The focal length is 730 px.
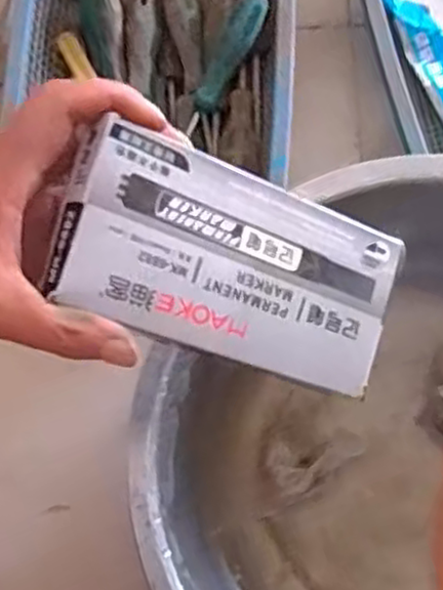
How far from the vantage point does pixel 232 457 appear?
1.811 feet

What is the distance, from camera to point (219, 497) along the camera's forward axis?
0.547 metres

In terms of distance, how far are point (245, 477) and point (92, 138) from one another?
332mm

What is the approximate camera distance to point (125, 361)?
29.0 cm

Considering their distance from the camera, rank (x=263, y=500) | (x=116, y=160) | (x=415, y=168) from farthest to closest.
(x=263, y=500) > (x=415, y=168) > (x=116, y=160)

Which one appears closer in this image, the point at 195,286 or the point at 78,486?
the point at 195,286

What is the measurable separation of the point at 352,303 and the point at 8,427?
0.368 m

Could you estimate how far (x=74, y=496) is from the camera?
572 millimetres

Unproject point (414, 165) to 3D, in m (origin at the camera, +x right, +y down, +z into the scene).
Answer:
(0.129, -0.085, 0.486)

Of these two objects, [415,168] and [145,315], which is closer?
[145,315]

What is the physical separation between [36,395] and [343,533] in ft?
0.883

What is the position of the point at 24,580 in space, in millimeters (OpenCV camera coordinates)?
(-151, 220, 560)

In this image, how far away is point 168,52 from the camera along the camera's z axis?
635 millimetres

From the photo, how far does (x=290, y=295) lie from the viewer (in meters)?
0.322

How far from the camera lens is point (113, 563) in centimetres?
55.3

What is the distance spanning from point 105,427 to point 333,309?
12.22 inches

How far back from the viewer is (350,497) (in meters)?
0.550

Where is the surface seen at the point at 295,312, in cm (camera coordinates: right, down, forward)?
(3.3, 0.9, 32.4)

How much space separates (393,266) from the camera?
0.345m

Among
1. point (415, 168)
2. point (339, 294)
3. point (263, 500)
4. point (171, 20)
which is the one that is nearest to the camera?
point (339, 294)

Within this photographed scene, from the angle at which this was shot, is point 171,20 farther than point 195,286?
Yes

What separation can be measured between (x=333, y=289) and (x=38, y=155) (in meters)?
0.137

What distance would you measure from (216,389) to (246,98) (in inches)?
9.30
